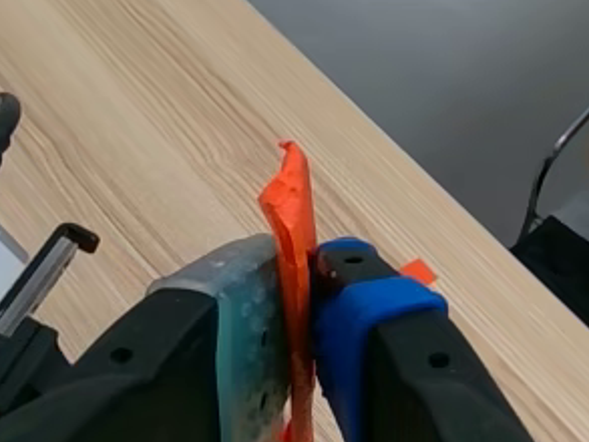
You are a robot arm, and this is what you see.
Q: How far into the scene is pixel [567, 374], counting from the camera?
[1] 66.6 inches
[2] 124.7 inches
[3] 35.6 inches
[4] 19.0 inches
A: 4
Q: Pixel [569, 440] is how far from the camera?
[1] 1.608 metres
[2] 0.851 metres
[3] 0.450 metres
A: 3
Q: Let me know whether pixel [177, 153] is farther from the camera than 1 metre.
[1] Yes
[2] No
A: 2
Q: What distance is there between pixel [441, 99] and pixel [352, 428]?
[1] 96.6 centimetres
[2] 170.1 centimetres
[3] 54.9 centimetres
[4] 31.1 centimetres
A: 1
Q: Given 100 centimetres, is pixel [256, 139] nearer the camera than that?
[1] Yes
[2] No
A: 1
